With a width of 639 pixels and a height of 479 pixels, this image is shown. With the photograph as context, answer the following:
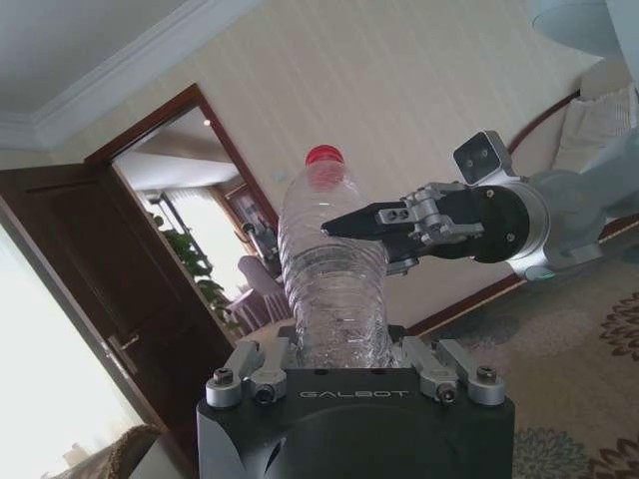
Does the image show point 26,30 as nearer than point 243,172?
Yes

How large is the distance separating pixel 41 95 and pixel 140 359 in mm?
1748

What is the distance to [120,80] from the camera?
2.514 meters

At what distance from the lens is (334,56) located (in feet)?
7.970

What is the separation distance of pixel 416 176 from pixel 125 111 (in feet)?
6.403

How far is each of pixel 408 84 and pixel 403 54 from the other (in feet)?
0.586

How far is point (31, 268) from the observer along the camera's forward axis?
198.6cm

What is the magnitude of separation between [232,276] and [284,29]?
7.261ft

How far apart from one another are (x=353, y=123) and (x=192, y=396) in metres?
1.959

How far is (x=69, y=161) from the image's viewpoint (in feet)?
8.673

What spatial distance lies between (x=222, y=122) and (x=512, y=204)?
2.487 meters

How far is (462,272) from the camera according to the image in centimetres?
241.6

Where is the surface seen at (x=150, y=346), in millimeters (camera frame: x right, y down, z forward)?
(-986, 589, 2253)

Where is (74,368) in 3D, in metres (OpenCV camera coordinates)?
(-1.320, 0.664, 2.082)

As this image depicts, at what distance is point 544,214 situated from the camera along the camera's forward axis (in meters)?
0.335

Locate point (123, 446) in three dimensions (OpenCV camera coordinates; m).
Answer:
(-0.600, 0.612, 1.180)

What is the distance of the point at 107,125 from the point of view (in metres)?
2.587

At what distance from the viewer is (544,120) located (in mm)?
2372

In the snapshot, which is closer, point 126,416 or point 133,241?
point 126,416

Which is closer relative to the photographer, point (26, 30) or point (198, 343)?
point (26, 30)

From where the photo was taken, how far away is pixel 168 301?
2.576 m
